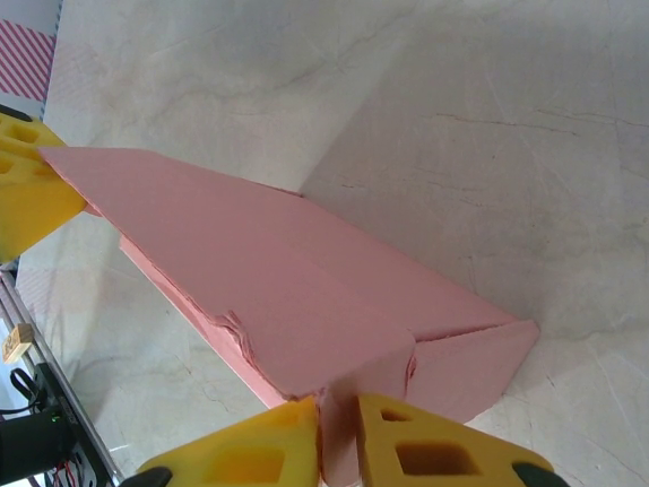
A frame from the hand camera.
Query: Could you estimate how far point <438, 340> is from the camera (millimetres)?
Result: 121 mm.
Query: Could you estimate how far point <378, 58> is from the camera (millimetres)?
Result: 237 mm.
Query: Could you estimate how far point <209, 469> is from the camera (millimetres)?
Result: 66 mm.
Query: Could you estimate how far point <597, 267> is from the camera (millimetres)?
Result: 166 mm.
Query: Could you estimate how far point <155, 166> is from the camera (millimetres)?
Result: 190 mm.
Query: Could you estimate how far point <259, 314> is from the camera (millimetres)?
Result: 104 mm.
